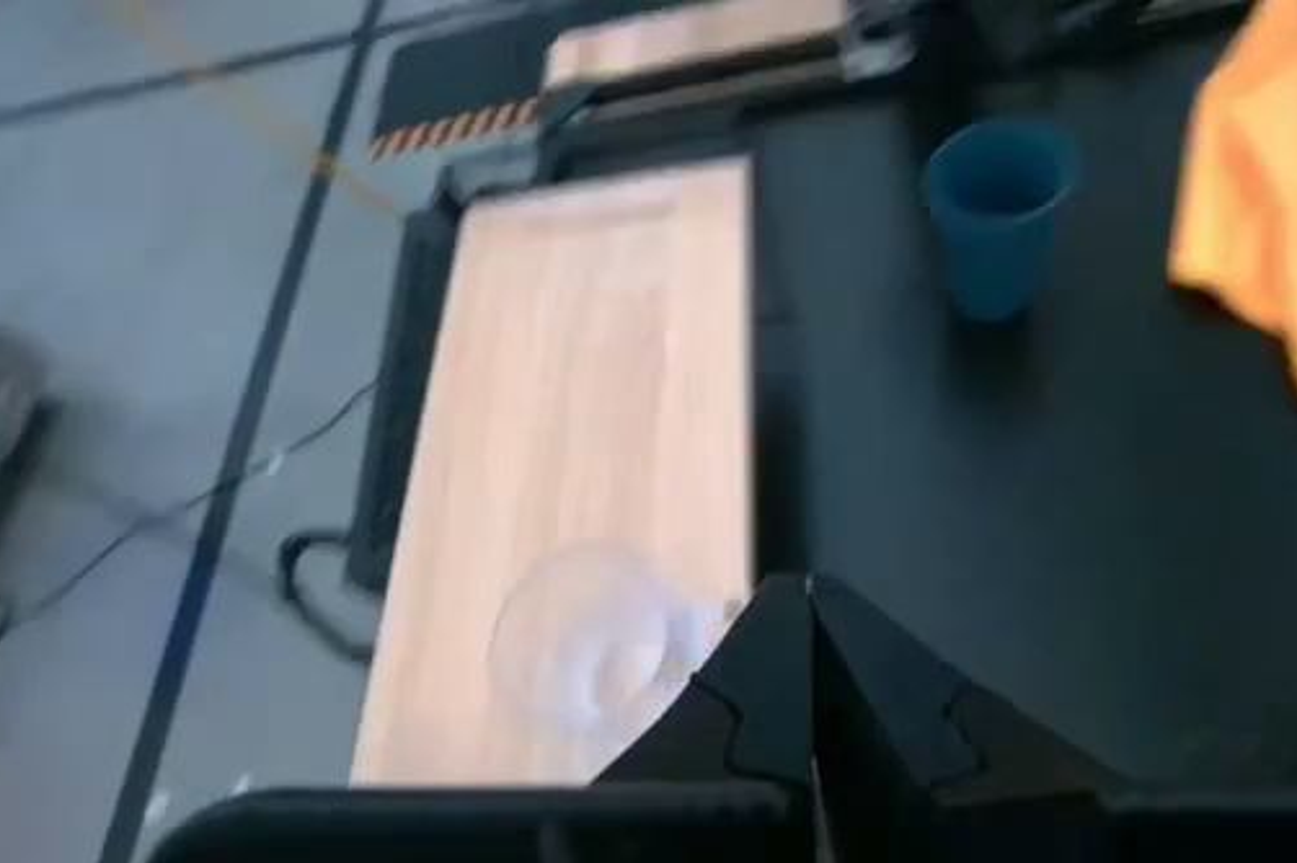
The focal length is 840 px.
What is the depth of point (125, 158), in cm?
261.7
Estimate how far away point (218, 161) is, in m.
2.50
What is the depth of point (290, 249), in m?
2.21
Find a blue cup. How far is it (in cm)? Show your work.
Position in the image: (1001, 169)
Endpoints: (959, 312), (1013, 123)
Span in pixels = √((1013 - 959)² + (312 - 123)²) = 197 px
True span ≈ 13.2 cm
Distance = focal length × true span / span in pixels = 840 × 13.2 / 197 = 56.3 cm
